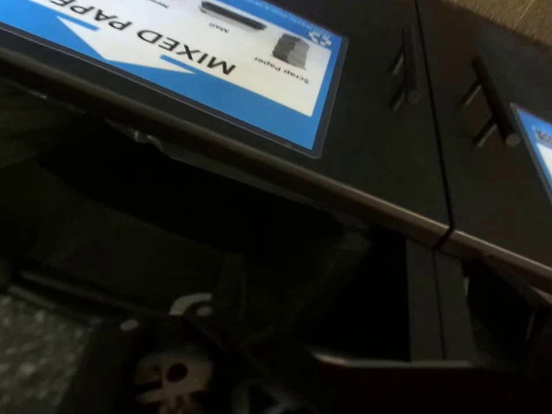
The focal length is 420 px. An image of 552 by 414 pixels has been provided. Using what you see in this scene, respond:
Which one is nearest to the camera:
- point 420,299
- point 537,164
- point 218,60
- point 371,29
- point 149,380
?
point 149,380

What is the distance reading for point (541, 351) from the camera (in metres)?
0.091

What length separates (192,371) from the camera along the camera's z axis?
0.375 ft

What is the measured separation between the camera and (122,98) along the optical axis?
248 millimetres

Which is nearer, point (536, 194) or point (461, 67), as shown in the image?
point (536, 194)

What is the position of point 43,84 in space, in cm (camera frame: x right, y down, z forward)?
(-13.8, -7.2, 25.1)

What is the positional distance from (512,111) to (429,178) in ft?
0.692

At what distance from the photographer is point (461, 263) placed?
274 mm

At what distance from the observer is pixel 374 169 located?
27.8 cm

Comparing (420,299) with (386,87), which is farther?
(386,87)

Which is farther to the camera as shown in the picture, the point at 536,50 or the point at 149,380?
the point at 536,50

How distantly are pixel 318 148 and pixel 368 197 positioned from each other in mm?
46

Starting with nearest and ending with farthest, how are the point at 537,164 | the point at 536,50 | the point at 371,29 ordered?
the point at 537,164
the point at 371,29
the point at 536,50

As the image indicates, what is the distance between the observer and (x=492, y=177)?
0.322 meters

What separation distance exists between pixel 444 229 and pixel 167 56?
0.710 ft

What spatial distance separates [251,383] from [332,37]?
398 millimetres

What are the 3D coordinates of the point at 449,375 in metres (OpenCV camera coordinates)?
(0.038, 0.037, 0.093)

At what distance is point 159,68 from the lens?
27.7 cm

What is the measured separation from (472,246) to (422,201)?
0.137ft

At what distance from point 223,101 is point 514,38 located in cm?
63.7

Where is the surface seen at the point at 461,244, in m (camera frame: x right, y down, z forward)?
(0.117, 0.024, 0.265)

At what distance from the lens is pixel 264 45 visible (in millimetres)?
355

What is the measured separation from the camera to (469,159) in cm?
33.1
